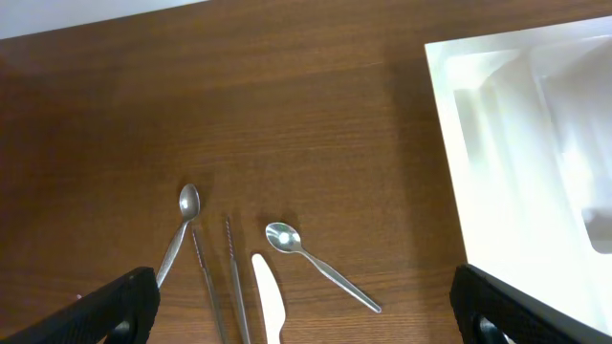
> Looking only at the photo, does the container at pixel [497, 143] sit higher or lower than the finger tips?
In the photo, the container at pixel [497, 143] appears higher than the finger tips.
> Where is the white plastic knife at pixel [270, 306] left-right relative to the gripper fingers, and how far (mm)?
Something like 39 mm left.
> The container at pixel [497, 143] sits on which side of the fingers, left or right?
Right, no doubt.
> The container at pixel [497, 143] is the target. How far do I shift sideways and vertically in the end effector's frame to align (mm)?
The in-plane displacement from the gripper axis to the container at pixel [497, 143] amounts to 201 mm right and 44 mm down.
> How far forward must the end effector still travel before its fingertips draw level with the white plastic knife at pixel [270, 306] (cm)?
Around 15.7 cm forward.
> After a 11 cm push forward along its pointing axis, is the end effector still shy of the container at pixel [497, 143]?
Yes
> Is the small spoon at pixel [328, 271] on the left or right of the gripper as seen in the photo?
Should be right.
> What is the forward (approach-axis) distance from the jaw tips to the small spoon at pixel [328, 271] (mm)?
Estimated 173 mm.
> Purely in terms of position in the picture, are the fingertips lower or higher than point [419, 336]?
In the picture, the fingertips appear higher than point [419, 336].
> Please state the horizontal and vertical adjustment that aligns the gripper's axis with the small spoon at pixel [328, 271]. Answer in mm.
Move the gripper 22 mm right and 161 mm down.
